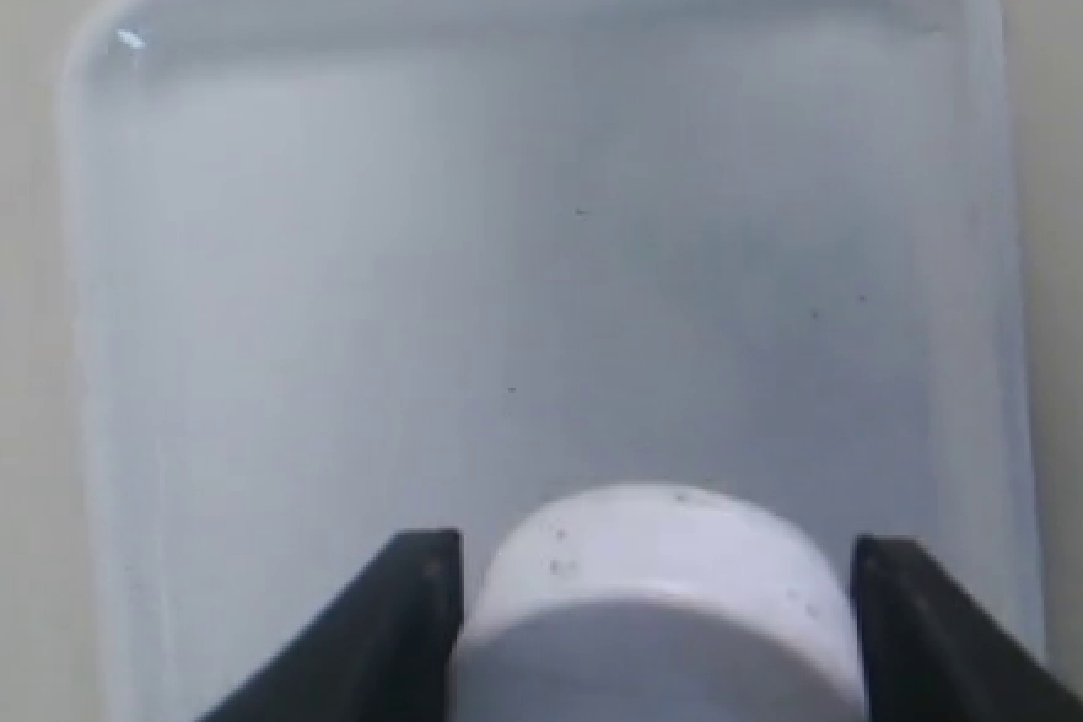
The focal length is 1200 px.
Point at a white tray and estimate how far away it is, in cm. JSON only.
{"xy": [470, 229], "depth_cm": 25.2}
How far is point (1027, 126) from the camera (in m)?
0.246
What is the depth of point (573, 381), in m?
0.252
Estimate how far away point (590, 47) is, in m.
0.249
